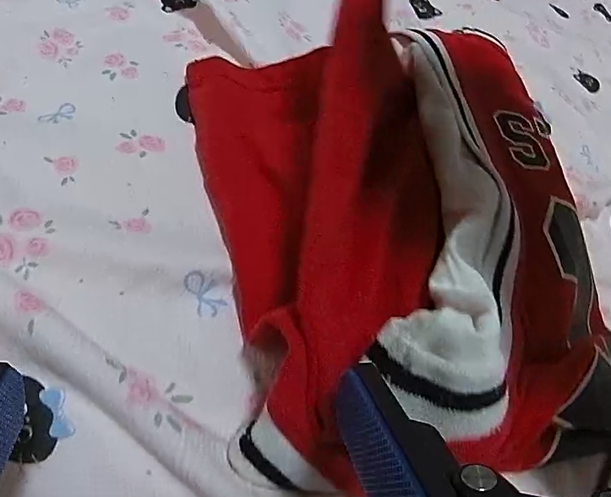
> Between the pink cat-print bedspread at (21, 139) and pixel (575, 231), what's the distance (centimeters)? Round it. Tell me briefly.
The 3D distance between the pink cat-print bedspread at (21, 139) and pixel (575, 231) comes to 24 cm.
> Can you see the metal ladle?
no
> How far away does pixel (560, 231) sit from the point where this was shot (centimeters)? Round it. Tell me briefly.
The distance from the camera to pixel (560, 231) is 20 cm.
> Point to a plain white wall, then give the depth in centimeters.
I can't answer that: there isn't a plain white wall in the photo.
